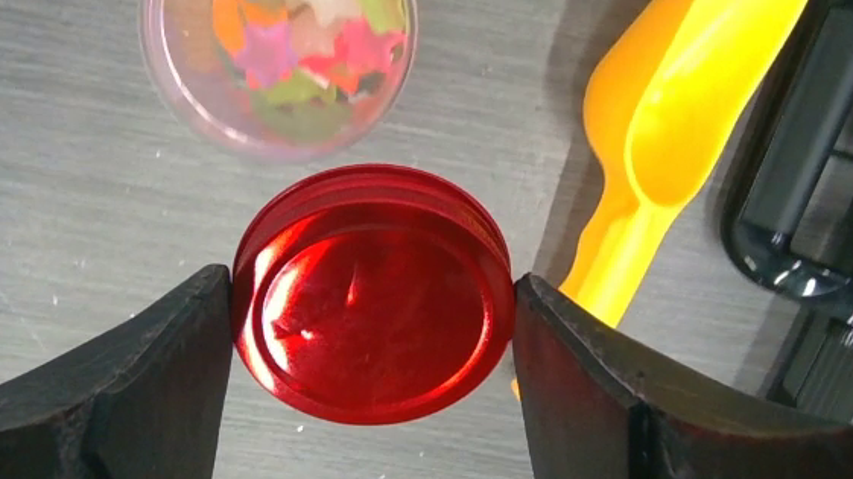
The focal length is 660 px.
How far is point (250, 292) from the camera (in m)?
0.134
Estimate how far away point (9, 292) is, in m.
0.291
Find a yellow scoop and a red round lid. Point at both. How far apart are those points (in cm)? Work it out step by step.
Yellow scoop: at (683, 66), depth ≈ 22.5 cm
Red round lid: at (374, 300), depth ≈ 13.5 cm
Difference across the image ≈ 12.4 cm
Depth difference = 22.5 - 13.5 = 9.0 cm
Distance = √(difference across the image² + depth difference²) = √(12.4² + 9.0²) = 15.3 cm
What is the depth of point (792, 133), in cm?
25.6
